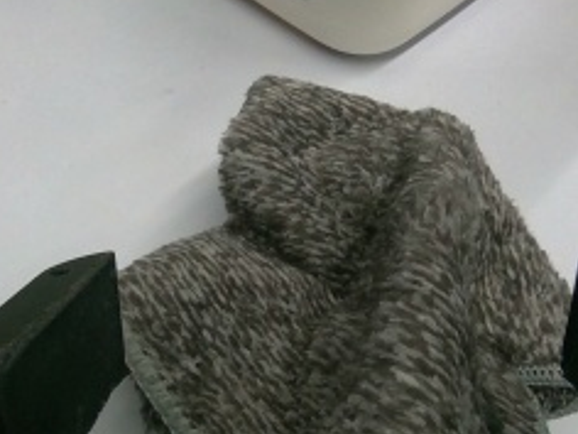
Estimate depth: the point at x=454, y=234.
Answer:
Approximately 116 millimetres.
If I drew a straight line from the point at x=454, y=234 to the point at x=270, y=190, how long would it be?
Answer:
They're about 61 millimetres apart.
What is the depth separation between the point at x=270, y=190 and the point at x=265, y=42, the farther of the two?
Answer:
Roughly 109 millimetres farther from the camera.
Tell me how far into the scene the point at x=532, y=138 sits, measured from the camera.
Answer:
I'd say 243 millimetres.
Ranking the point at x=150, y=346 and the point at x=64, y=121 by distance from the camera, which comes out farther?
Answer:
The point at x=64, y=121, I'd say.
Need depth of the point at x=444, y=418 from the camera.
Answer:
Roughly 91 millimetres.
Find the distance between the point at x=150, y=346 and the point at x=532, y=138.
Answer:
Roughly 196 millimetres in a straight line.
